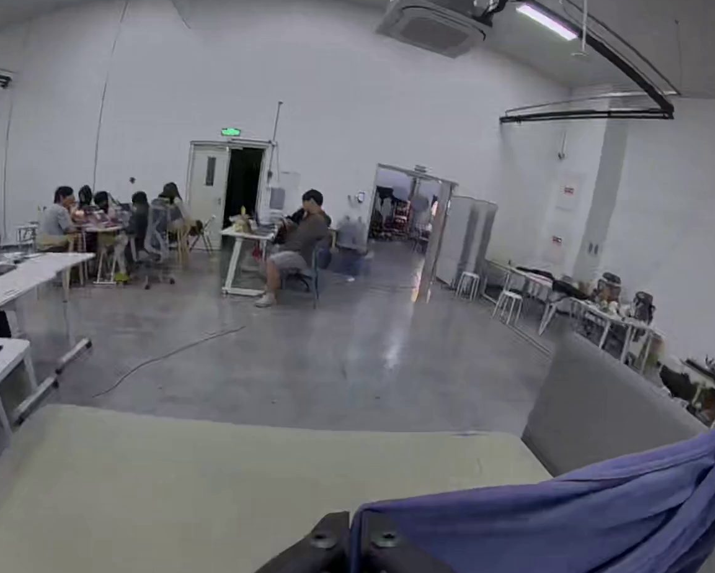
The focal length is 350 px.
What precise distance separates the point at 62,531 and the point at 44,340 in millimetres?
2550

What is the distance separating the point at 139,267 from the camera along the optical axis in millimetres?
4065

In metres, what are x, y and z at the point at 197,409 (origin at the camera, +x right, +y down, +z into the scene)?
(-0.940, 0.684, 1.827)

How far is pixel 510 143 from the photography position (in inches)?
270.46

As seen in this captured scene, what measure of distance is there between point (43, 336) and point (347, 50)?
646.5 cm

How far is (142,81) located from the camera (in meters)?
5.18

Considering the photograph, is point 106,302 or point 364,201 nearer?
point 106,302

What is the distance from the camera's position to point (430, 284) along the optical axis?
21.846ft

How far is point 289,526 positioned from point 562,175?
8.52 metres

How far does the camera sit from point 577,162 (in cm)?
656.5

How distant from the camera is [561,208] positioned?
6967mm

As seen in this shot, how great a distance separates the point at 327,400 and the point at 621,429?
1.75 m

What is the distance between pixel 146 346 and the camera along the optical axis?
2446 millimetres

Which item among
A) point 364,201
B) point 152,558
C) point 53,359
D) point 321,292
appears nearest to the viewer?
point 152,558

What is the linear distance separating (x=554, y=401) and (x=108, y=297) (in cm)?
423.3

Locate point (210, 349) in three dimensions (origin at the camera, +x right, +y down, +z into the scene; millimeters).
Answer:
(-1161, 466, 2595)

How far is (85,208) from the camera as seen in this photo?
4044mm

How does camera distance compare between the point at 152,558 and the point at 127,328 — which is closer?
the point at 152,558

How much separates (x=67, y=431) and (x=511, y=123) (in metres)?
8.32

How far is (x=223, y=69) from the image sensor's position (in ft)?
17.98

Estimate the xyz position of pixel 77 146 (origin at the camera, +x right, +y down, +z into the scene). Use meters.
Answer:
(-5.267, -3.037, 5.166)

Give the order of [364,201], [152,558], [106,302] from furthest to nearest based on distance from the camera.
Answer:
[364,201] > [106,302] > [152,558]

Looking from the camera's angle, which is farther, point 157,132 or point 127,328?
point 157,132
